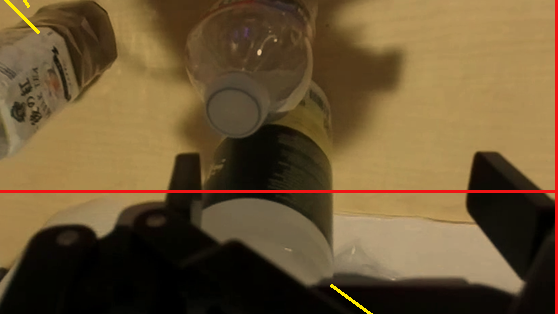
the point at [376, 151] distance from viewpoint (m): 0.45
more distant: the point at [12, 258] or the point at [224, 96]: point at [12, 258]
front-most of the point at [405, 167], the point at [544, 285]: point at [544, 285]
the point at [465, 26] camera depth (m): 0.39
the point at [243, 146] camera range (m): 0.31
